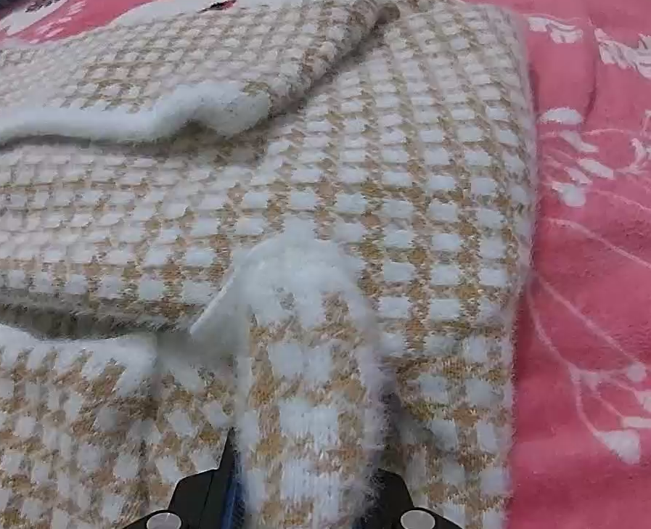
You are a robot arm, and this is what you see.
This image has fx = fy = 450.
- Find which of pixel (575, 266) and pixel (588, 412) lies farther from the camera.
= pixel (575, 266)
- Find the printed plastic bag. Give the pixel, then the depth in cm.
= no printed plastic bag in view
- Does pixel (645, 297) lie farther from the camera than pixel (104, 297)?
= yes
